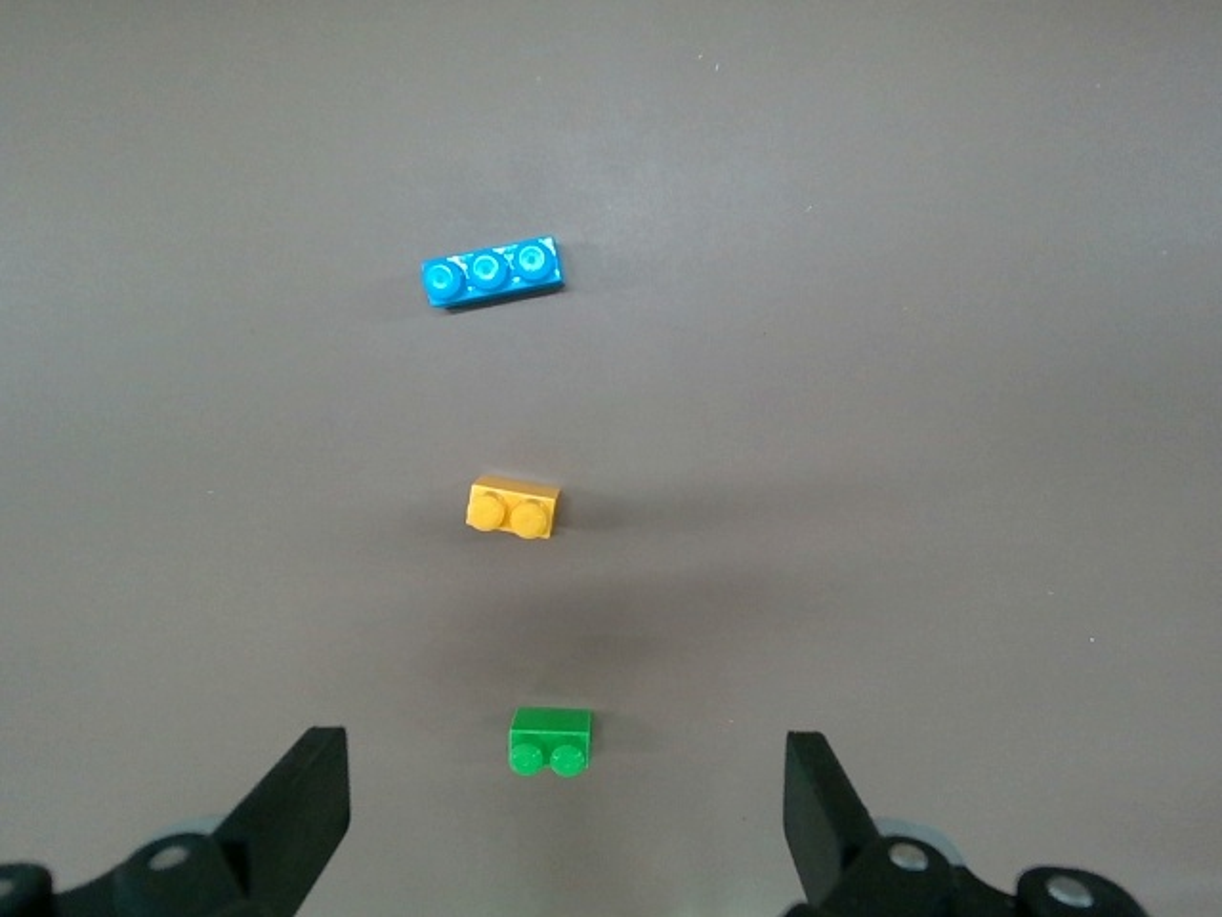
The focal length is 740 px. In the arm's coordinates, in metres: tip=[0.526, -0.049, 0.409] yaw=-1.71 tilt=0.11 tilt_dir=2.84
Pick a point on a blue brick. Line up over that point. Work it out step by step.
Blue brick: at (520, 268)
Going straight down, the gripper lands at: (613, 438)
Error right in the image ≈ -0.060 m
Error up in the image ≈ 0.127 m
Image right, in the arm's axes = (cos(yaw), sin(yaw)) = (cos(-1.71), sin(-1.71)) = (-0.139, -0.990)
Image up, in the arm's axes = (-sin(yaw), cos(yaw)) = (0.990, -0.139)
Move = error right × image right + error up × image up = -0.060 × (-0.139, -0.990) + 0.127 × (0.990, -0.139) = (0.134, 0.042) m
New position = tip + move = (0.526, -0.049) + (0.134, 0.042) = (0.660, -0.007) m
Length of the move = √(0.134² + 0.042²) = 0.140 m
Already lined up (within 0.02 m)? 0.140 ≥ 0.02, so no
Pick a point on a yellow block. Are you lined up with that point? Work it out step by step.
Yellow block: at (503, 505)
Going straight down, the gripper lands at: (613, 438)
Error right in the image ≈ -0.080 m
Error up in the image ≈ -0.041 m
Image right, in the arm's axes = (cos(yaw), sin(yaw)) = (cos(-1.71), sin(-1.71)) = (-0.139, -0.990)
Image up, in the arm's axes = (-sin(yaw), cos(yaw)) = (0.990, -0.139)
Move = error right × image right + error up × image up = -0.080 × (-0.139, -0.990) + (-0.041) × (0.990, -0.139) = (-0.029, 0.085) m
New position = tip + move = (0.526, -0.049) + (-0.029, 0.085) = (0.497, 0.036) m
Length of the move = √((-0.029)² + 0.085²) = 0.090 m
Lined up (within 0.02 m)? 0.090 ≥ 0.02, so no
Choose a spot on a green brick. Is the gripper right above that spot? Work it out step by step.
Green brick: at (548, 736)
Going straight down, the gripper lands at: (613, 438)
Error right in the image ≈ -0.054 m
Error up in the image ≈ -0.229 m
Image right, in the arm's axes = (cos(yaw), sin(yaw)) = (cos(-1.71), sin(-1.71)) = (-0.139, -0.990)
Image up, in the arm's axes = (-sin(yaw), cos(yaw)) = (0.990, -0.139)
Move = error right × image right + error up × image up = -0.054 × (-0.139, -0.990) + (-0.229) × (0.990, -0.139) = (-0.219, 0.085) m
New position = tip + move = (0.526, -0.049) + (-0.219, 0.085) = (0.307, 0.036) m
Length of the move = √((-0.219)² + 0.085²) = 0.235 m
Lined up (within 0.02 m)? 0.235 ≥ 0.02, so no
